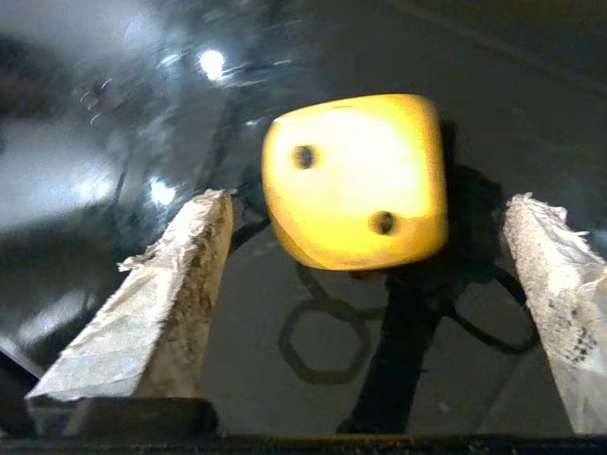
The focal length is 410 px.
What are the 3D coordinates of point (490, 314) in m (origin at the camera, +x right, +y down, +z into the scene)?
(0.076, 0.036, 0.160)

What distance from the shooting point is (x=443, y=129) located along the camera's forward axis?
6.15 inches

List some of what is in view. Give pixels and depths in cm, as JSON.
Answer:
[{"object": "die", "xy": [356, 181], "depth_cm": 12.0}]

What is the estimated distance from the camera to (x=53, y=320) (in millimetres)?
223

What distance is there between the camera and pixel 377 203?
0.394 feet

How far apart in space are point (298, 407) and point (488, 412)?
0.275ft

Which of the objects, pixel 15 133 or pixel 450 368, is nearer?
pixel 450 368

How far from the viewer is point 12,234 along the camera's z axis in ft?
0.733

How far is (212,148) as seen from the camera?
0.185m

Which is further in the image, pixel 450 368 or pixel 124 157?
pixel 124 157

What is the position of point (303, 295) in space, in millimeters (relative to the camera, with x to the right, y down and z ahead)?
(0, 30, 181)

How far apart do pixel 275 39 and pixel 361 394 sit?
15.9 cm

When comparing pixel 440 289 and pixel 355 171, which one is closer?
pixel 355 171

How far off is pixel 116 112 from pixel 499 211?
7.02 inches

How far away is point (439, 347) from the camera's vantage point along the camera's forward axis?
16.7 cm

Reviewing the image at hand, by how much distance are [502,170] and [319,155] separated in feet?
0.258

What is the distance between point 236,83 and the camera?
179 mm

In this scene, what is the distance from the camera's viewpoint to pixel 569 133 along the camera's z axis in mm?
144
